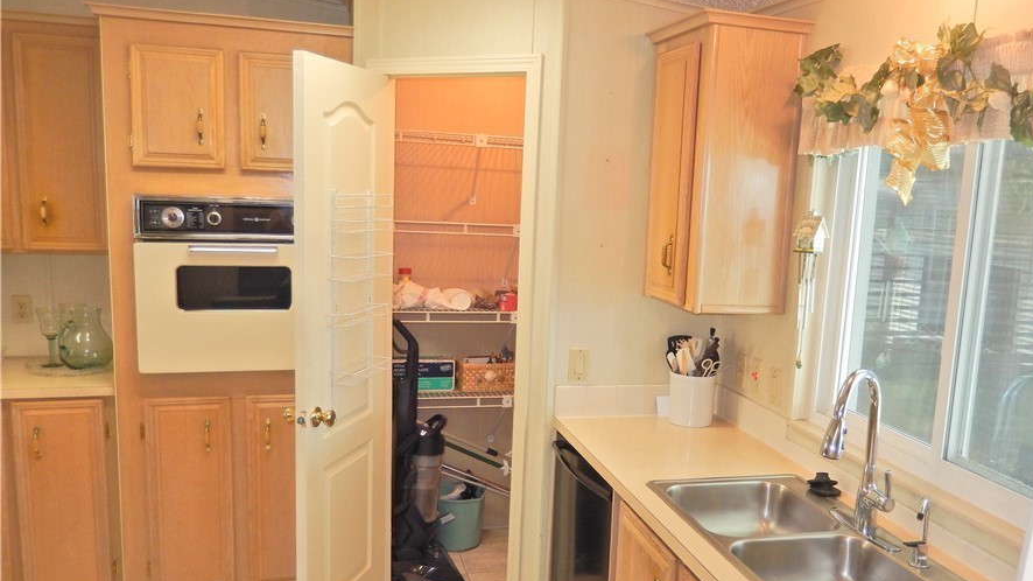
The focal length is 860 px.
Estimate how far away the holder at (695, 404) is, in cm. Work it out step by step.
Endpoints: (692, 376), (692, 427)
Physical size ≈ 17.7 cm
Size in the image = 427 − 376 = 51 px
Distance from the camera = focal length × physical size / size in the image = 860 × 17.7 / 51 = 298.5 cm
